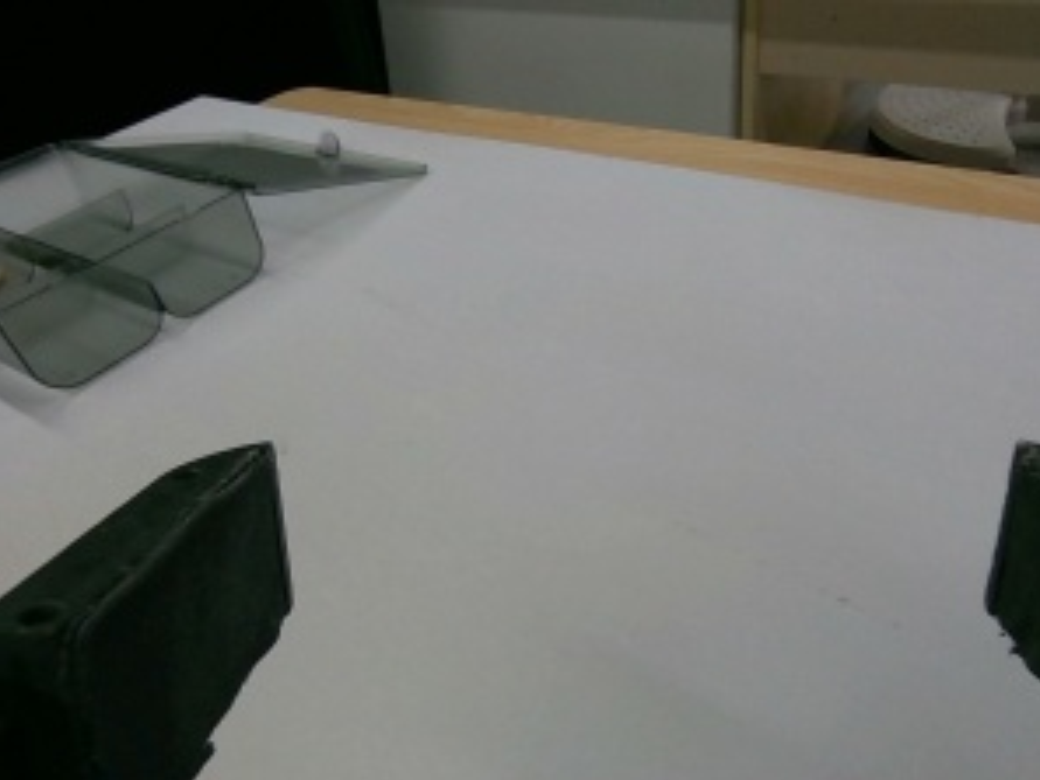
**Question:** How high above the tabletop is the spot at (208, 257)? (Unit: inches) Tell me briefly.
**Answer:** Its height is 0.9 inches.

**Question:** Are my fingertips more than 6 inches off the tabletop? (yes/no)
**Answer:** no

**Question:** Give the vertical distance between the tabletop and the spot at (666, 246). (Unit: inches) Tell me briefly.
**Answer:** Its height is 0.0 inches.

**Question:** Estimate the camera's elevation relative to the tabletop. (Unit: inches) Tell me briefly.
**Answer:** It's 7.0 inches up.

